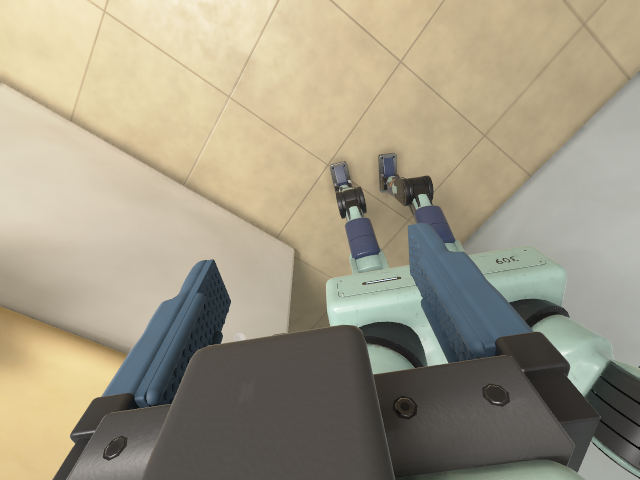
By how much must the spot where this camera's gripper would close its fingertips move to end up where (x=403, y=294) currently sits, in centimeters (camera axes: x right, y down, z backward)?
(13.5, 7.3, -33.4)

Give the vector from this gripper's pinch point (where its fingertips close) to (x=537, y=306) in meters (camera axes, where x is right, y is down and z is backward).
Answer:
(0.332, 0.088, -0.313)

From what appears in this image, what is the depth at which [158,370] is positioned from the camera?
96 mm

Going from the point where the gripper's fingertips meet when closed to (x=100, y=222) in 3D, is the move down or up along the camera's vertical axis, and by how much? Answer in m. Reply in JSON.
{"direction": "up", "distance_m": 0.062}

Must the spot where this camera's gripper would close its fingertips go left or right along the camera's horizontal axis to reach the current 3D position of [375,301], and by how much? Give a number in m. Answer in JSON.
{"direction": "right", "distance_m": 0.091}

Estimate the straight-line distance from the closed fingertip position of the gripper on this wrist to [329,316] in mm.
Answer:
369

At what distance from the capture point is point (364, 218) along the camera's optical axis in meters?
0.819

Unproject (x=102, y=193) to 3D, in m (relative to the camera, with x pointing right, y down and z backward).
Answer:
(-0.670, -0.143, -0.959)

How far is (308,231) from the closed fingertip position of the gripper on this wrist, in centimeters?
127.1

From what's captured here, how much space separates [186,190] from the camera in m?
1.266

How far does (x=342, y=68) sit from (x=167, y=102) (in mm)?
656

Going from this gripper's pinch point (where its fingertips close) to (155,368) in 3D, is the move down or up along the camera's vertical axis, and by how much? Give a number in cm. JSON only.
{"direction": "down", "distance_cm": 2.7}

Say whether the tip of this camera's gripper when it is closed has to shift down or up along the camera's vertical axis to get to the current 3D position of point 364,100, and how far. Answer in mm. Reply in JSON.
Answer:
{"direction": "up", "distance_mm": 538}

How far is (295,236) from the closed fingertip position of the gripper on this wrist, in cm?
128.4

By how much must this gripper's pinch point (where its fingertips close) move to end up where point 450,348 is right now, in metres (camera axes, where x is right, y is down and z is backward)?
(0.049, 0.026, 0.047)

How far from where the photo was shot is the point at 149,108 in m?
1.162

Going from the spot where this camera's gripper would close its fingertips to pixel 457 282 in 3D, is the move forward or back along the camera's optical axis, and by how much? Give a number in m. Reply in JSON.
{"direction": "back", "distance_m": 0.052}

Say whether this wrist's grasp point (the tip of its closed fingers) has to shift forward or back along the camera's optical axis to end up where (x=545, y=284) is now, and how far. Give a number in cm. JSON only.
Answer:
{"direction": "forward", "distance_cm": 32.2}

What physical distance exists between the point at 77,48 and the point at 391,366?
1.399m

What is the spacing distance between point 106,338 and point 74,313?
0.273 feet
